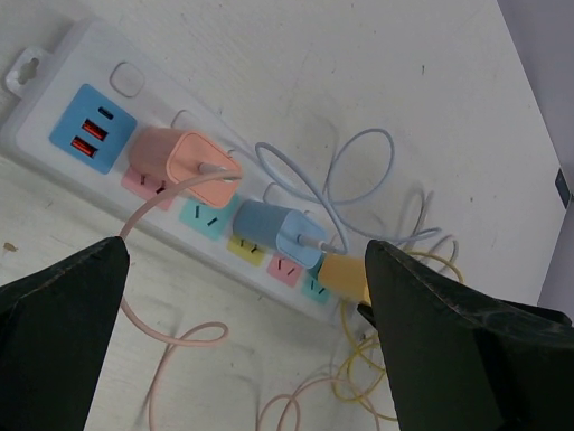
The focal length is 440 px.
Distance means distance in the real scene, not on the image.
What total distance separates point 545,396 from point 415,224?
0.45 metres

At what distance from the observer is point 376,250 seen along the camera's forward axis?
14.0 cm

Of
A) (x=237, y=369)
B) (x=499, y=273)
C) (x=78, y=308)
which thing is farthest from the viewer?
(x=499, y=273)

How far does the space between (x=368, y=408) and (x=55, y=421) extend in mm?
443

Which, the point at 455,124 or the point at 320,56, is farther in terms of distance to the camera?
the point at 455,124

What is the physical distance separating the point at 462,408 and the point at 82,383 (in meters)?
0.09

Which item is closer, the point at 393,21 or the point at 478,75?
the point at 393,21

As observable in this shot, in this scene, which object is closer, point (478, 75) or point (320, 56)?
point (320, 56)

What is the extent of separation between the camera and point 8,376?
8.1cm

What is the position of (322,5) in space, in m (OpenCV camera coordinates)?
(0.029, -0.168, 0.347)

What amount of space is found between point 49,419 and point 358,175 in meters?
0.35

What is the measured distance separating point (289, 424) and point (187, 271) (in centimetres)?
19.5

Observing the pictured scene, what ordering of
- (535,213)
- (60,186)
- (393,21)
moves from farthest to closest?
(535,213) → (393,21) → (60,186)

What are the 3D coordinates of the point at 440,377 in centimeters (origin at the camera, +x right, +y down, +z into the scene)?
(3.1, 3.3, 9.2)

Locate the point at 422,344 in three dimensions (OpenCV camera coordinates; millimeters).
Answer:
(30, 29, 101)

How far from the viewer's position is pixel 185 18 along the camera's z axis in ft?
0.88

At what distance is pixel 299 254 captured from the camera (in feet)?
0.88

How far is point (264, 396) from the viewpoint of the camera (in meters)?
0.37

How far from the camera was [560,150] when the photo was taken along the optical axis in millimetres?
785

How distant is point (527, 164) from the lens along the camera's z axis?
0.70 meters

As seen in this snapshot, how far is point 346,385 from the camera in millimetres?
454

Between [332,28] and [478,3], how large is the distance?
26.3 centimetres

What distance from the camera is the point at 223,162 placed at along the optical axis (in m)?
0.22
